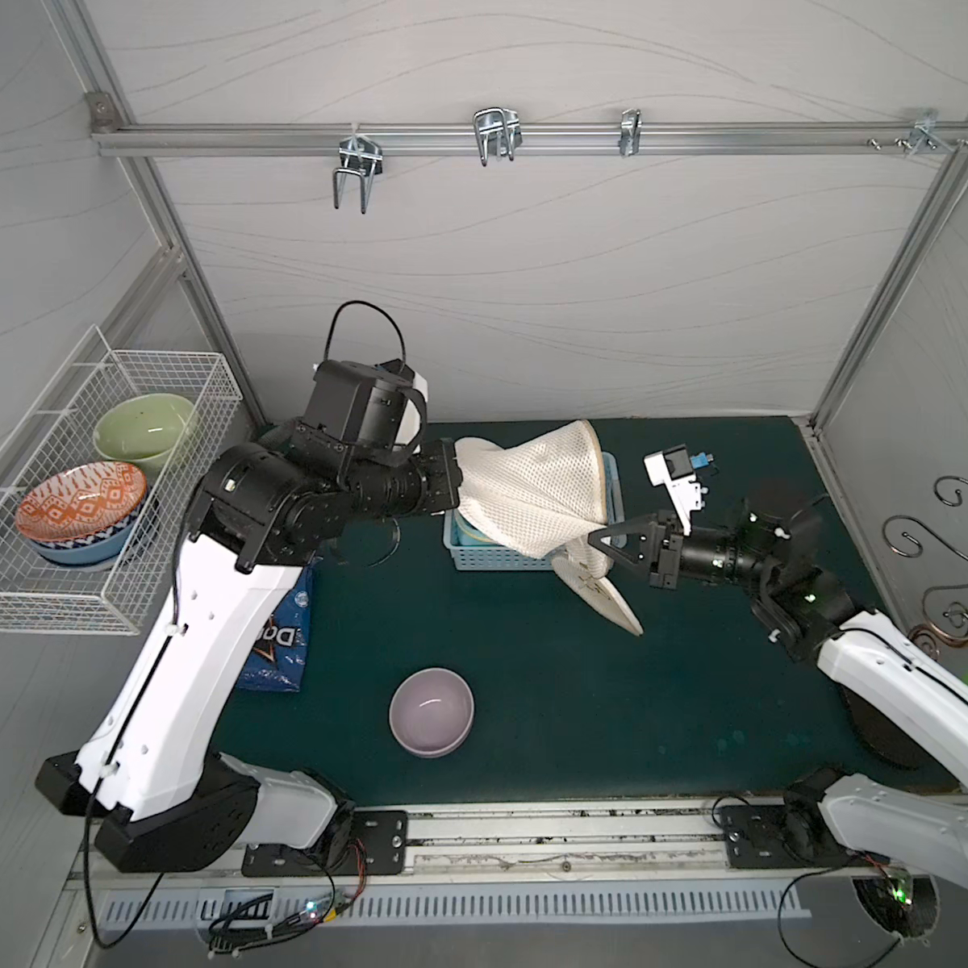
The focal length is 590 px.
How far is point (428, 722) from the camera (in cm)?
82.4
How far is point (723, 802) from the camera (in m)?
0.771
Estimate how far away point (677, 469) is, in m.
0.623
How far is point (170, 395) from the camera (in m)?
0.737
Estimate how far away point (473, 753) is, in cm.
80.7
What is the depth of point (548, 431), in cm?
68.8
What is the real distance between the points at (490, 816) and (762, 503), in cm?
54.8
